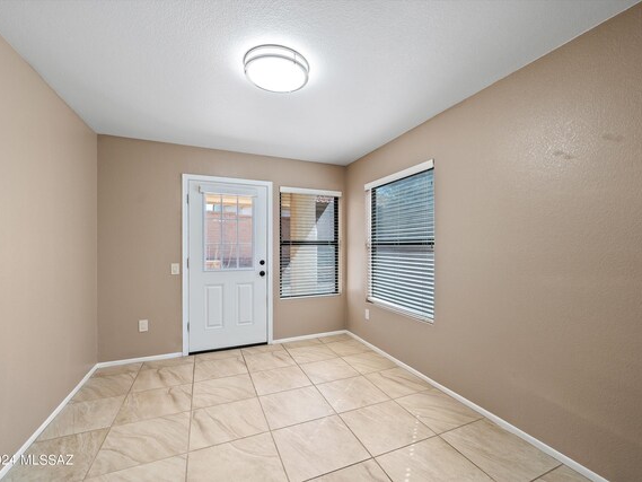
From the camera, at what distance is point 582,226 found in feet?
5.15

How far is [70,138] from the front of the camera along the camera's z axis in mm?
2603

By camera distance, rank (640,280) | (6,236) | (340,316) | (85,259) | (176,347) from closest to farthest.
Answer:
(640,280)
(6,236)
(85,259)
(176,347)
(340,316)

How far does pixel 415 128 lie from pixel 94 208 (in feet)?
10.9

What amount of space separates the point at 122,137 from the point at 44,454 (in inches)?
111

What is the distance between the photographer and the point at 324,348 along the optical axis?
365 centimetres

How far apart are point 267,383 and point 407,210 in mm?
2161

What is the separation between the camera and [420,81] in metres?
2.09

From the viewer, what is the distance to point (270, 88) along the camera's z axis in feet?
6.89

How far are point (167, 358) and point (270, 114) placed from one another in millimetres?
2847

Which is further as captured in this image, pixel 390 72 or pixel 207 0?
pixel 390 72

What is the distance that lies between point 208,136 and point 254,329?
2.32 meters

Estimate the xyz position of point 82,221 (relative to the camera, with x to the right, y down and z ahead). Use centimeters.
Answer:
(-218, -18, 285)

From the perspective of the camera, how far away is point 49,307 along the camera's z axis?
223cm

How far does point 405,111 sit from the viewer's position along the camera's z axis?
2545 mm

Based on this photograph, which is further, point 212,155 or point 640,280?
point 212,155

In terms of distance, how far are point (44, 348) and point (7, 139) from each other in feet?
4.54

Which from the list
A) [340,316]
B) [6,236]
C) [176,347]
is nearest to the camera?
[6,236]

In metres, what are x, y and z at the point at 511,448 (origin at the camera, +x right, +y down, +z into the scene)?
(1.20, 1.30, 1.78)

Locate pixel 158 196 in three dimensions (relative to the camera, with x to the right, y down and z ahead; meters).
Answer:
(-1.80, -0.49, 3.40)

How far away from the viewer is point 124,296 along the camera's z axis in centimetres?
327

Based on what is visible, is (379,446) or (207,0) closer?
(207,0)

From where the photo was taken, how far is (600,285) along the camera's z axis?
4.92ft
